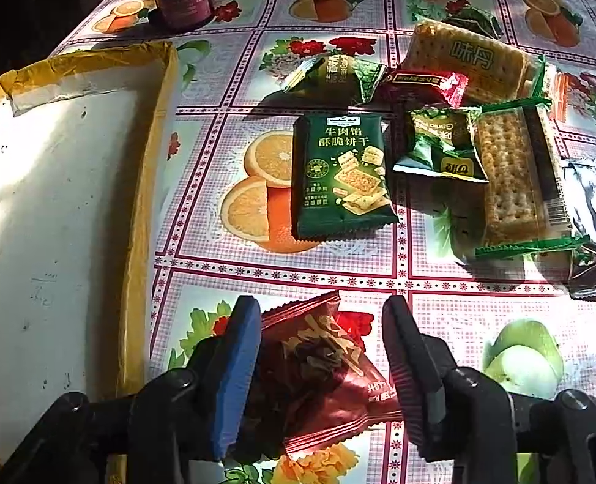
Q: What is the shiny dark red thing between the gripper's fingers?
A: A wrapped snack packet
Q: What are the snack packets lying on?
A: A patterned tablecloth
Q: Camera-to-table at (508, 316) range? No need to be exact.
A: 17 centimetres
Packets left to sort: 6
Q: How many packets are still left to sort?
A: There are 6 packets left to sort.
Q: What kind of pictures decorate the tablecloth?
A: Fruit and flowers
